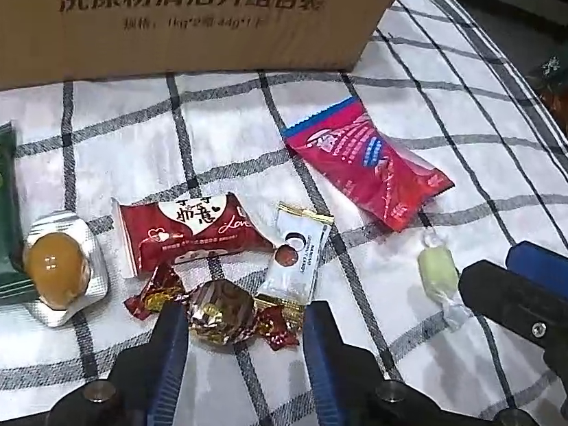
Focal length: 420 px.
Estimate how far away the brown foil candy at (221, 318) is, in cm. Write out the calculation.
True size ≈ 2.4 cm
Endpoints: (217, 280), (225, 345)
Size in the image = √((225 - 217)² + (345 - 280)²) = 65 px
Distance = focal length · true size / size in the image = 420 · 2.4 / 65 = 15.5 cm
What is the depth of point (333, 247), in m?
0.188
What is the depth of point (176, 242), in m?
0.155
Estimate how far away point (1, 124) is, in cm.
18.5
